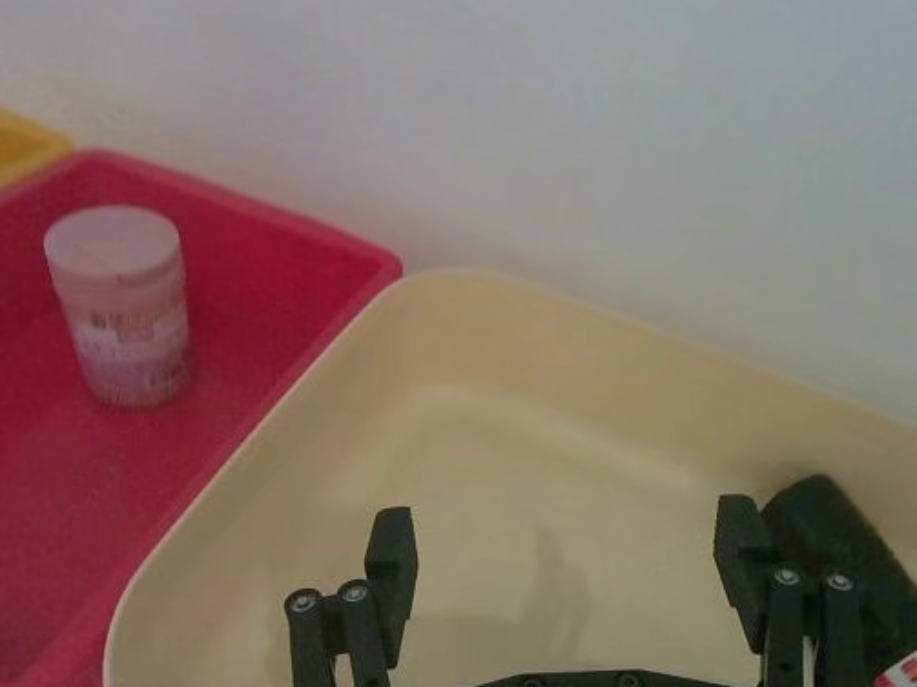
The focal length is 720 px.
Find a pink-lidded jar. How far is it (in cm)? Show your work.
Position in the image: (113, 254)
Edges: (101, 206), (156, 403)
Size in pixels = sqrt((156 - 101)^2 + (403 - 206)^2) = 205 px
Actual size: about 8.8 cm
Distance from the camera = focal length * actual size / size in pixels = 720 * 8.8 / 205 = 30.9 cm
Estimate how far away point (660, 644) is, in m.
0.31
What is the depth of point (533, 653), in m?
0.29
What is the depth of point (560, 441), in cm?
37.2
